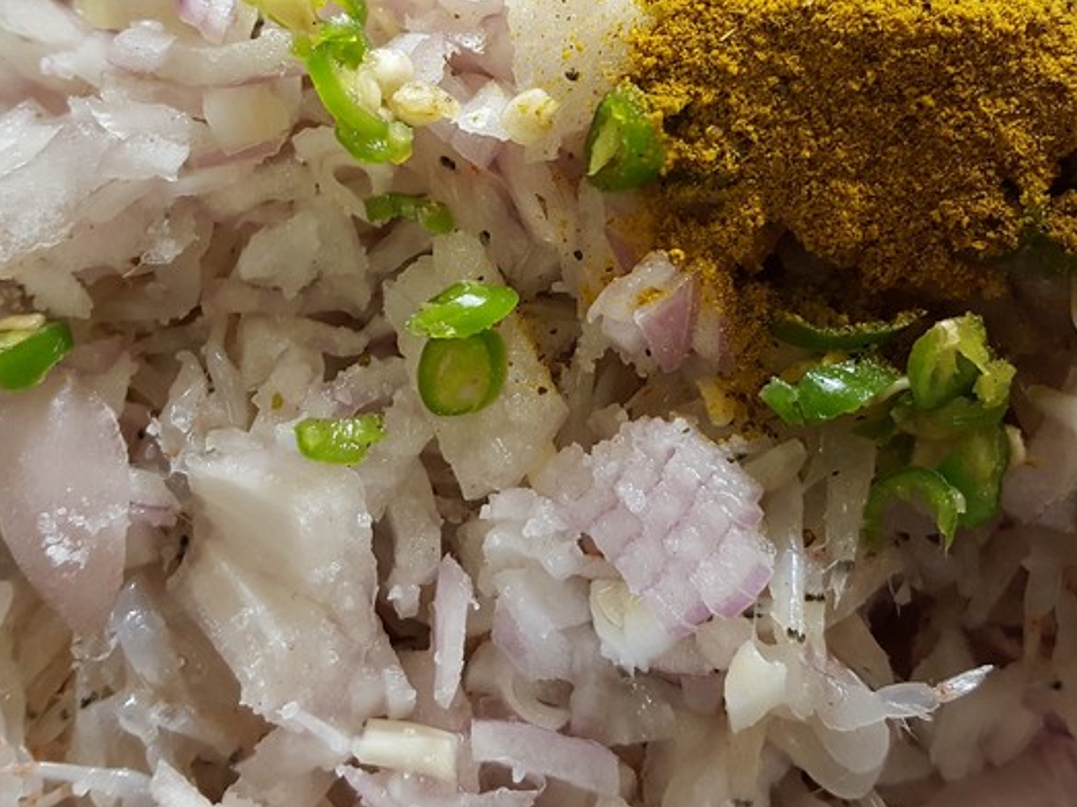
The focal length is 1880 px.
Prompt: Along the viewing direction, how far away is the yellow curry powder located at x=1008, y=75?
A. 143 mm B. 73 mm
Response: A.

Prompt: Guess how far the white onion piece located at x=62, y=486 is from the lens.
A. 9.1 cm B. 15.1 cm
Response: B.

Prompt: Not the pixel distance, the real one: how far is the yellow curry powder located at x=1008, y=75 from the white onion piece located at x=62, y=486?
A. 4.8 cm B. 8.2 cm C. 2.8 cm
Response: B.

